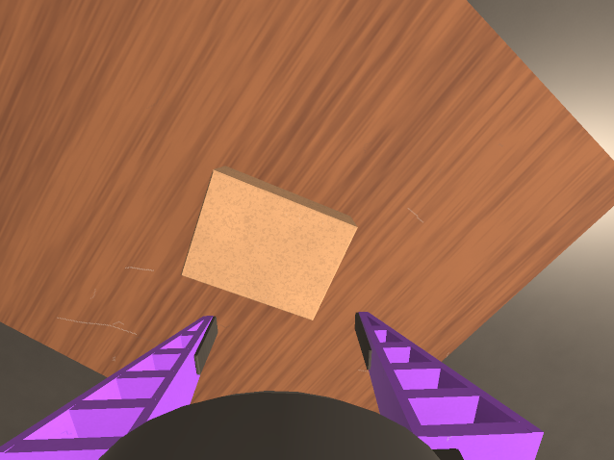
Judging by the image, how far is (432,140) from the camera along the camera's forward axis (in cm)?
16.6

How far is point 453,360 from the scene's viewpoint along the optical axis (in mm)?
214

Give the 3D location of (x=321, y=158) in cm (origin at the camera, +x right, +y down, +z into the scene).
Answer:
(0.9, -4.3, 16.8)

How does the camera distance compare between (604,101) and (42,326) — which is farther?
(42,326)

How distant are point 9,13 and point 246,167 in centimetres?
14.0

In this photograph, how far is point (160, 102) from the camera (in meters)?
0.158

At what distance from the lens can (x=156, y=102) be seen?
0.517ft

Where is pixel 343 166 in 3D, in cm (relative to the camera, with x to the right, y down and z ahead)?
(2.2, -3.8, 16.9)

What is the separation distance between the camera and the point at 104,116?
0.523 ft

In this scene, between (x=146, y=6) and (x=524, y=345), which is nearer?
(x=146, y=6)

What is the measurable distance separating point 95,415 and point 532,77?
0.243 metres

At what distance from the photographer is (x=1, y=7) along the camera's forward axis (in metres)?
0.143

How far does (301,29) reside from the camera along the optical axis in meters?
0.148

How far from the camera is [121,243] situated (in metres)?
0.182

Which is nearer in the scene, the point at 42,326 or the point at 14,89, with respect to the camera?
the point at 14,89

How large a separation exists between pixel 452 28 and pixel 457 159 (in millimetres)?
69

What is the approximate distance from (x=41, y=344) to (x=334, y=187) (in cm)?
23.8
